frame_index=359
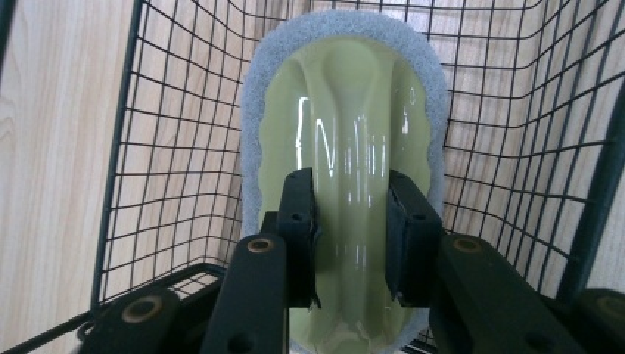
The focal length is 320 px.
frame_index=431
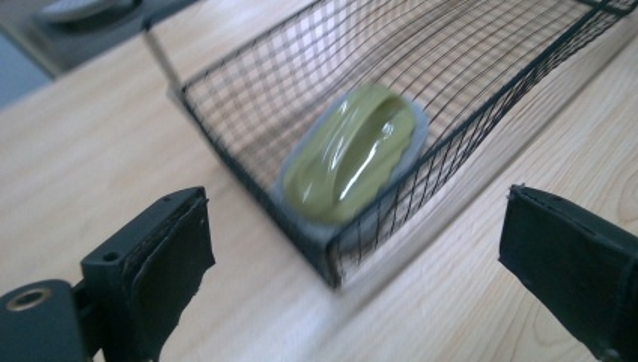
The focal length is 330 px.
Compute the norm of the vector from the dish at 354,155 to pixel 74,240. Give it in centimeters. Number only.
23.1
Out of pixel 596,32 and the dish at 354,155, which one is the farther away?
pixel 596,32
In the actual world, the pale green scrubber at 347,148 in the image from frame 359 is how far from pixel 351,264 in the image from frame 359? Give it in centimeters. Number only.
3.2
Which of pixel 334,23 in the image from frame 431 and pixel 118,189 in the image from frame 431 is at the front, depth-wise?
pixel 118,189 in the image from frame 431
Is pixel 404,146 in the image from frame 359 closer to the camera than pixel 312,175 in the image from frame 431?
Yes.
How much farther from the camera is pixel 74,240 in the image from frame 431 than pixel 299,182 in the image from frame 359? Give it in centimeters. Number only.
16.5
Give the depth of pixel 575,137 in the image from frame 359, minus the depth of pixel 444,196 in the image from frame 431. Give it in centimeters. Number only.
-9.4
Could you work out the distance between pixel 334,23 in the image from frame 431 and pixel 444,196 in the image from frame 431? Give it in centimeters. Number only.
22.4
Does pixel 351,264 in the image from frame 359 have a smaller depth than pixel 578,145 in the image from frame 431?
Yes.
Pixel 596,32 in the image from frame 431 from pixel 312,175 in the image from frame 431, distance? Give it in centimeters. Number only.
29.2
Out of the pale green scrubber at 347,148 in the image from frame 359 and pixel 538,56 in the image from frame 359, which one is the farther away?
pixel 538,56 in the image from frame 359
